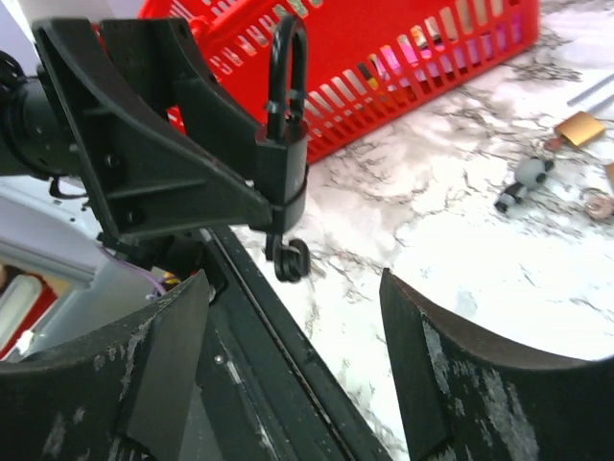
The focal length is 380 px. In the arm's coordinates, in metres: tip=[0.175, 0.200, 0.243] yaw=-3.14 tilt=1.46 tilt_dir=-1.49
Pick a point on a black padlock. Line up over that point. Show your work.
Black padlock: at (282, 170)
Where the gripper would land: (461, 379)
Error right in the picture ≈ -0.004 m
Error up in the picture ≈ 0.056 m
Picture right, in the arm's axes = (cos(yaw), sin(yaw)) = (cos(-3.14), sin(-3.14)) = (-1.000, -0.002)
Picture up, in the arm's axes = (-sin(yaw), cos(yaw)) = (0.002, -1.000)
Move = error right × picture right + error up × picture up = -0.004 × (-1.000, -0.002) + 0.056 × (0.002, -1.000) = (0.004, -0.056) m
Target = tip + move = (0.175, 0.200) + (0.004, -0.056) = (0.179, 0.144) m
Length of the move = √(0.004² + (-0.056)²) = 0.056 m
Lined up already (within 0.02 m)? 0.056 ≥ 0.02, so no
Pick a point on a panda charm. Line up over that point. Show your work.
Panda charm: at (531, 172)
Where the gripper would land: (461, 379)
Error right in the picture ≈ 0.102 m
Error up in the picture ≈ 0.156 m
Picture right, in the arm's axes = (cos(yaw), sin(yaw)) = (cos(-3.14), sin(-3.14)) = (-1.000, -0.002)
Picture up, in the arm's axes = (-sin(yaw), cos(yaw)) = (0.002, -1.000)
Move = error right × picture right + error up × picture up = 0.102 × (-1.000, -0.002) + 0.156 × (0.002, -1.000) = (-0.102, -0.156) m
Target = tip + move = (0.175, 0.200) + (-0.102, -0.156) = (0.073, 0.044) m
Length of the move = √((-0.102)² + (-0.156)²) = 0.186 m
Lined up already (within 0.02 m)? 0.186 ≥ 0.02, so no
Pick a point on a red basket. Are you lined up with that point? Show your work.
Red basket: at (387, 57)
Where the gripper would land: (461, 379)
Error right in the picture ≈ 0.017 m, ignoring height (the point only appears left of the landing spot because of the viewpoint)
Error up in the picture ≈ 0.305 m
Picture right, in the arm's axes = (cos(yaw), sin(yaw)) = (cos(-3.14), sin(-3.14)) = (-1.000, -0.002)
Picture up, in the arm's axes = (-sin(yaw), cos(yaw)) = (0.002, -1.000)
Move = error right × picture right + error up × picture up = 0.017 × (-1.000, -0.002) + 0.305 × (0.002, -1.000) = (-0.016, -0.305) m
Target = tip + move = (0.175, 0.200) + (-0.016, -0.305) = (0.159, -0.105) m
Length of the move = √((-0.016)² + (-0.305)²) = 0.305 m
Lined up (within 0.02 m)? 0.305 ≥ 0.02, so no
